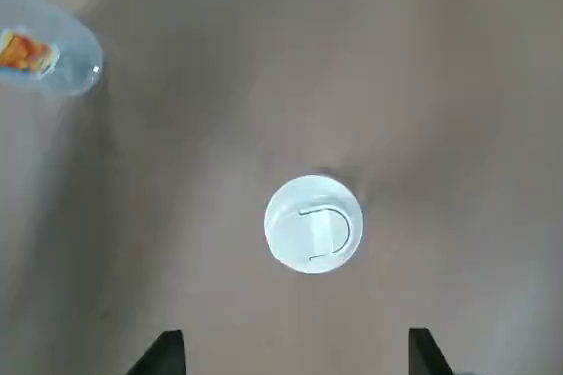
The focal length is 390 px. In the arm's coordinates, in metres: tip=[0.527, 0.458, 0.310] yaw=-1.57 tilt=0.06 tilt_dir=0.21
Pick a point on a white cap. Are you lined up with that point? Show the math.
White cap: pixel (314, 214)
Spot straight below the gripper: (318, 226)
Error right in the picture ~ 0.004 m
Error up in the picture ~ 0.043 m
Picture right, in the arm's axes = (cos(yaw), sin(yaw)) = (cos(-1.57), sin(-1.57)) = (0.001, -1.000)
Picture up, in the arm's axes = (-sin(yaw), cos(yaw)) = (1.000, 0.001)
Move = error right * picture right + error up * picture up = 0.004 * (0.001, -1.000) + 0.043 * (1.000, 0.001) = (0.043, -0.004) m
Target = tip + move = (0.527, 0.458) + (0.043, -0.004) = (0.570, 0.454) m
Length of the move = sqrt(0.043**2 + (-0.004)**2) = 0.043 m
Lined up (within 0.02 m)? 0.043 >= 0.02, so no
